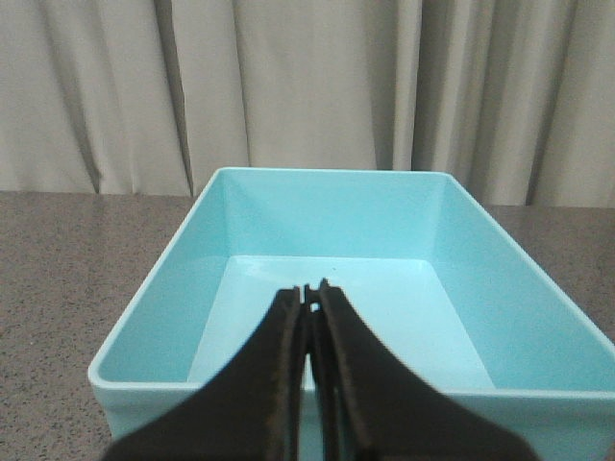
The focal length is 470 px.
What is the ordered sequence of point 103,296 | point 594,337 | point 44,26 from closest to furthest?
point 594,337 → point 103,296 → point 44,26

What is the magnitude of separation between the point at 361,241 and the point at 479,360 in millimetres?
183

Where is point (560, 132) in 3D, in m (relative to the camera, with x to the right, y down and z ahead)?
(0.365, -0.112, 0.688)

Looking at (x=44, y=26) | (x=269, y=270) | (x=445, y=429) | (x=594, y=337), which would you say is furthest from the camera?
(x=44, y=26)

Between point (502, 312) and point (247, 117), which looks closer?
point (502, 312)

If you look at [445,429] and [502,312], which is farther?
[502,312]

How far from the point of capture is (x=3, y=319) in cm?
40.8

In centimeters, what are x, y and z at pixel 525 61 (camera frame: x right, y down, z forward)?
(29.1, -19.8, 63.8)

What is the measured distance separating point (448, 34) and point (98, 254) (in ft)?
1.71

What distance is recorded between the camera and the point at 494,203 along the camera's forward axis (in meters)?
0.71

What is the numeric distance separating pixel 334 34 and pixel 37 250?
0.44 meters

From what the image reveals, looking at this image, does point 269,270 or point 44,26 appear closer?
point 269,270

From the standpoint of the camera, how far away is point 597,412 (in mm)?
198

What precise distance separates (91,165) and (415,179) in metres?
0.48

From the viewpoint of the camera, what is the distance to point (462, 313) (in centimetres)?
40.8

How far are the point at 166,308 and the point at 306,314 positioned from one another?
0.21m

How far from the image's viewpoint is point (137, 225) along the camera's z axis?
598 millimetres

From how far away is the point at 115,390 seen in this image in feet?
0.64

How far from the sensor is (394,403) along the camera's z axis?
0.222ft

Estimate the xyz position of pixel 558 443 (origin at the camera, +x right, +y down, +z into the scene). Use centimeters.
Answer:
(10.9, 10.2, 20.7)

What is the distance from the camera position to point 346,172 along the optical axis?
1.591ft

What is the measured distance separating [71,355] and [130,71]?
396mm

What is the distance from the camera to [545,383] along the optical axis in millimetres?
268
